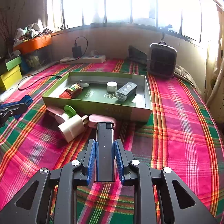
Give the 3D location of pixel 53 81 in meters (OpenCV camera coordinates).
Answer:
(-0.217, -0.115, 0.342)

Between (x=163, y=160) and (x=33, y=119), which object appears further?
(x=33, y=119)

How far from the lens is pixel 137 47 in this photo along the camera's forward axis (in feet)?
1.587

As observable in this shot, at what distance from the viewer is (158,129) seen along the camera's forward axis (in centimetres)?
19.0

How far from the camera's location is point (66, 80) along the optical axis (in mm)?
303

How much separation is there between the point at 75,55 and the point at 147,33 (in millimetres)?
407

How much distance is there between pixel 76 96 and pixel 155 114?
189 millimetres

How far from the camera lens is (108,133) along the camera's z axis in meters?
0.125

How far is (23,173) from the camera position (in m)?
0.109

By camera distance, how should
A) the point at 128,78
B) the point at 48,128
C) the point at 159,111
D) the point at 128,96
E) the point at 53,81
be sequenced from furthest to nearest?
the point at 53,81, the point at 128,78, the point at 128,96, the point at 159,111, the point at 48,128

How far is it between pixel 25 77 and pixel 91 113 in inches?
20.34

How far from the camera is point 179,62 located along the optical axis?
46.0cm

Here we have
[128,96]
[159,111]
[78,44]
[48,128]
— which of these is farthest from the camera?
[78,44]

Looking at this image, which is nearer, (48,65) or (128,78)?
(128,78)

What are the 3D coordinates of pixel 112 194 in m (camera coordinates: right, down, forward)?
(0.002, 0.108, 0.108)

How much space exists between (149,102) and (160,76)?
24.3cm

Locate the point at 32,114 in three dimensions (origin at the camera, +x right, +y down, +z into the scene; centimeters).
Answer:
(-20.0, 0.5, 21.5)

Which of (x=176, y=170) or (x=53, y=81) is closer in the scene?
(x=176, y=170)

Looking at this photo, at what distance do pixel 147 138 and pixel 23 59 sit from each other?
2.545 ft

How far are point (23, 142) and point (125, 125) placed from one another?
8.46 inches

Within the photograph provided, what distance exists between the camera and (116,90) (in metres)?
0.279

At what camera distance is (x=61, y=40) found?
52.3 centimetres

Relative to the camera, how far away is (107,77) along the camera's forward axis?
12.01 inches
